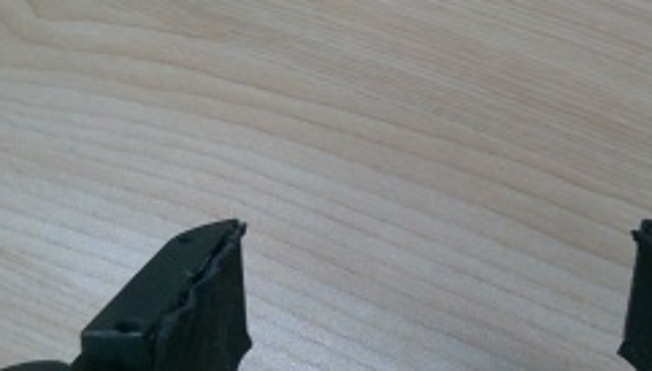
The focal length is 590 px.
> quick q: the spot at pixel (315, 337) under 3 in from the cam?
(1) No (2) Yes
1
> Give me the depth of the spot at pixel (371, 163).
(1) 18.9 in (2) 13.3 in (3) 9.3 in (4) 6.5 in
4
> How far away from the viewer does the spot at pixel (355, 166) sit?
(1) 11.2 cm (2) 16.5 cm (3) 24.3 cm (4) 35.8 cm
2
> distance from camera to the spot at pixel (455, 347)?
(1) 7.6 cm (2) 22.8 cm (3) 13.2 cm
3
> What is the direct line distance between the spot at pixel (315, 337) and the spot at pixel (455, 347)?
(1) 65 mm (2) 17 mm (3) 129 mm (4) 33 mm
4
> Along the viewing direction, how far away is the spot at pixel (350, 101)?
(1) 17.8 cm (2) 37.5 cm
1
